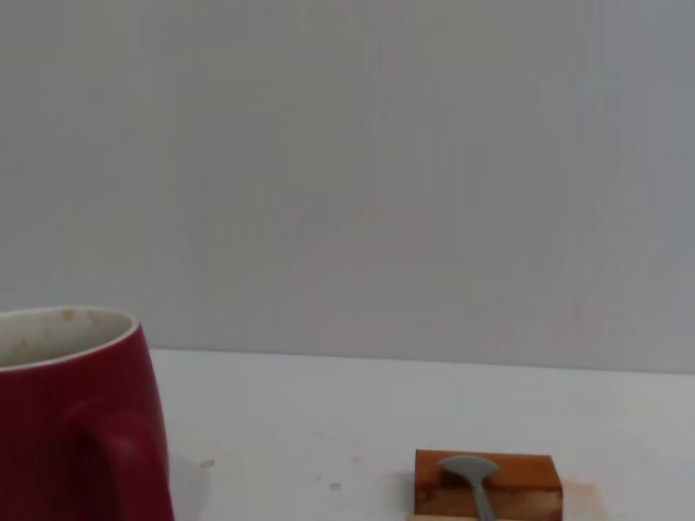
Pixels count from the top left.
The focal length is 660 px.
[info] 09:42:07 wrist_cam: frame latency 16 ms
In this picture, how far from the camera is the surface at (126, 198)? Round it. 47 cm.
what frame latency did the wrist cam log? 16 ms
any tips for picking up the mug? grip it by the handle and keep it upright in case there's something inside.
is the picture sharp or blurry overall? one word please blurry
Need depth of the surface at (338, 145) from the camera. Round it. 43 cm.
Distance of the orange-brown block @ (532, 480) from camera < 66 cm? Yes.
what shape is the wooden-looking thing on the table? a rectangular block
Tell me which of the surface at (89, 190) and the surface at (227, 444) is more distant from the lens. The surface at (89, 190).
